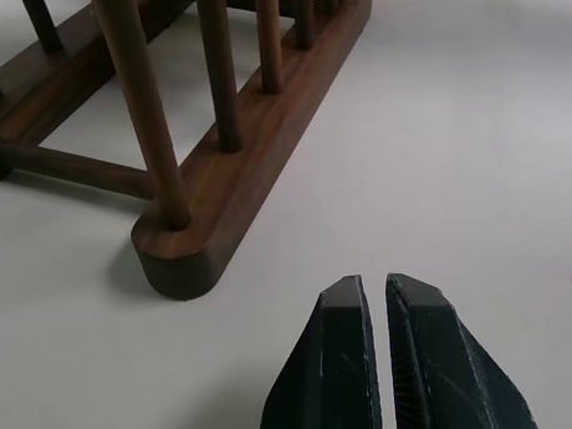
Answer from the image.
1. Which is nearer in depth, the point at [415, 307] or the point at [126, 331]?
the point at [415, 307]
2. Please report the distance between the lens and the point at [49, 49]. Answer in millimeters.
219 mm
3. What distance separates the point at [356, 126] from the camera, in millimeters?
209 mm
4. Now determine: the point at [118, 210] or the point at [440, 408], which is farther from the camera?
the point at [118, 210]
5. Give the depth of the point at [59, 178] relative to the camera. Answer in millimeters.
179 mm
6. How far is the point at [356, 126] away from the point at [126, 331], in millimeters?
123 mm
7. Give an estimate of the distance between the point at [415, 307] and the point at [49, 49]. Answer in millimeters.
203 mm
